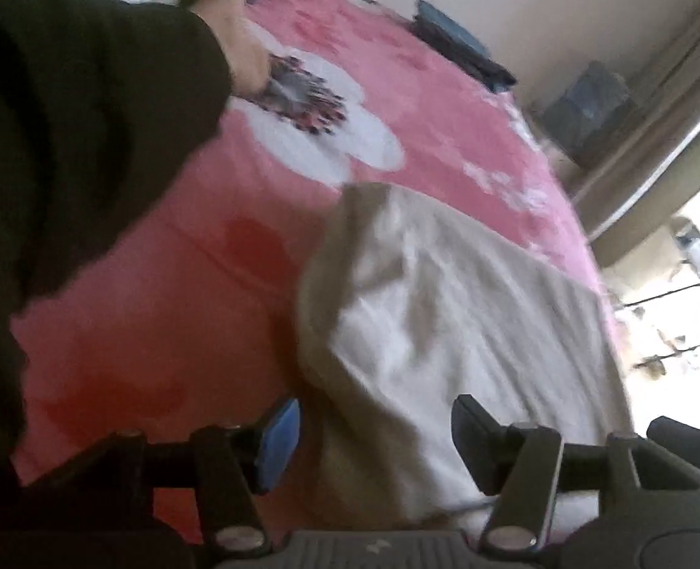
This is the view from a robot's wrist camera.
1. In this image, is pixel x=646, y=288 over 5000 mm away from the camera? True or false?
False
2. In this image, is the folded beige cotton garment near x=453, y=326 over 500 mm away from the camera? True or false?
False
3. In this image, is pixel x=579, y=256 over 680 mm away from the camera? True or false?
False
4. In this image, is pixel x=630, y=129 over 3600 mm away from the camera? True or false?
False
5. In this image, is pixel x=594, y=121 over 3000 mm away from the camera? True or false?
False
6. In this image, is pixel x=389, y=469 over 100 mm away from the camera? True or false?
True
